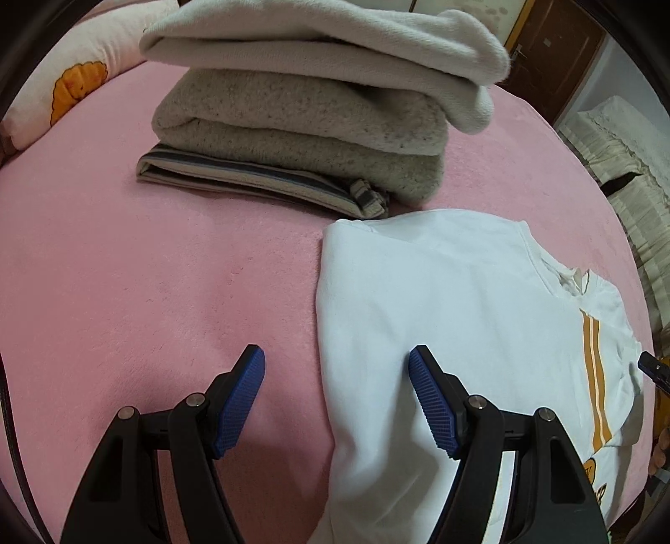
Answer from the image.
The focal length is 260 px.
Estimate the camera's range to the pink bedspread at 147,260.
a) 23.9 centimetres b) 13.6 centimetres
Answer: b) 13.6 centimetres
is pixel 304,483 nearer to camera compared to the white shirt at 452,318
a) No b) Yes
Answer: b) Yes
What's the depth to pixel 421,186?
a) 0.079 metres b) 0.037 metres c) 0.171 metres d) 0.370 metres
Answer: c) 0.171 metres
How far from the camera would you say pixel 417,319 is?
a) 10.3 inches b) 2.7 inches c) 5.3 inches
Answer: c) 5.3 inches
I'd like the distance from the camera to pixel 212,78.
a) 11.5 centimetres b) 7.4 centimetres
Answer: a) 11.5 centimetres
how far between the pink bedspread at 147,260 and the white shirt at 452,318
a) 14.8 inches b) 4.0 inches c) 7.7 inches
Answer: c) 7.7 inches
